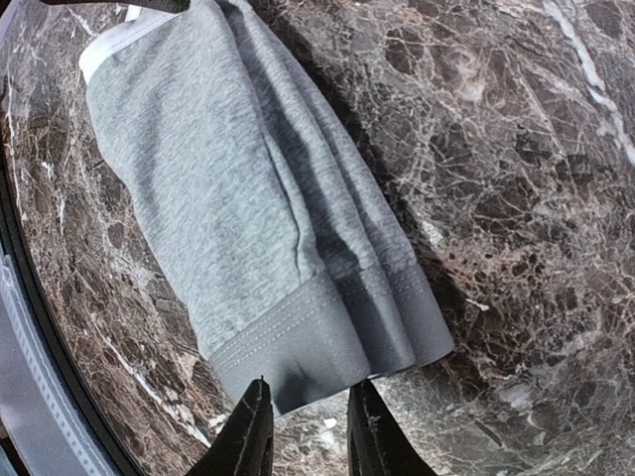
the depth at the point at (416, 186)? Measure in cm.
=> The camera is 11.0 centimeters from the point at (416, 186).
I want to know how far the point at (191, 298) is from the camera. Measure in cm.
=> Looks like 11.9 centimeters.
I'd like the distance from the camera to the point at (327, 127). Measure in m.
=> It's 0.107 meters away.
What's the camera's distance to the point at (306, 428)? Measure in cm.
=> Somewhere near 13.4 centimeters.
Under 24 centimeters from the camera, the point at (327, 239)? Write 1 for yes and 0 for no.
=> 1
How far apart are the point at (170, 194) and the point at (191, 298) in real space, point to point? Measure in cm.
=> Roughly 4.1 centimeters in a straight line.
